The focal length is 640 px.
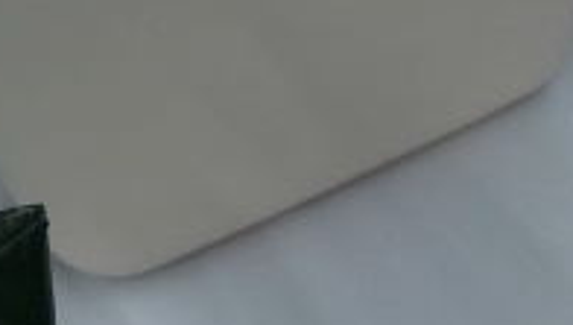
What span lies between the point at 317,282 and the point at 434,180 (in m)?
0.070

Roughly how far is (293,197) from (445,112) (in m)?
0.072

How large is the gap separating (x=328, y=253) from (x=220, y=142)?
0.070 meters

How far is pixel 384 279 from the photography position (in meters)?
0.238

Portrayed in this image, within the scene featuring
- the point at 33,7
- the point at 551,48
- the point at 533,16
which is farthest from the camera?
the point at 551,48

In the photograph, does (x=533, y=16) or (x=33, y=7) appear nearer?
(x=33, y=7)

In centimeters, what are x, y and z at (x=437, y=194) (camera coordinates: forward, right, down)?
(26.3, 6.3, 1.4)

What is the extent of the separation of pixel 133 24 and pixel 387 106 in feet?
0.360

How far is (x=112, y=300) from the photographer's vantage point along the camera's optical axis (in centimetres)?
23.9

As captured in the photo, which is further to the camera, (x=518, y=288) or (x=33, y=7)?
(x=518, y=288)

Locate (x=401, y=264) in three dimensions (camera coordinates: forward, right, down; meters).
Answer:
(0.242, 0.044, 0.039)

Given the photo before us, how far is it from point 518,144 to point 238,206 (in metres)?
0.130

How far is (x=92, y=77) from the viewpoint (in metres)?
0.166

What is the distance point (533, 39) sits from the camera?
0.255m

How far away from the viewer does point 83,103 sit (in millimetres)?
172

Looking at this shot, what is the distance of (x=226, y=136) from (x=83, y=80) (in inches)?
2.13

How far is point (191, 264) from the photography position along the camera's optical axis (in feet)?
0.812

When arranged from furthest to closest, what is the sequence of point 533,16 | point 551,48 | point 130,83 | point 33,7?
point 551,48, point 533,16, point 130,83, point 33,7

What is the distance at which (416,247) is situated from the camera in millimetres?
247

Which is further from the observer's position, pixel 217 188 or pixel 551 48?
pixel 551 48

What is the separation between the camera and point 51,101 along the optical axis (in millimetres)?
168

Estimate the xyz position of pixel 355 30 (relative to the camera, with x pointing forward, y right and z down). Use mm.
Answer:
(199, 22, -41)

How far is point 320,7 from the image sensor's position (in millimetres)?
184
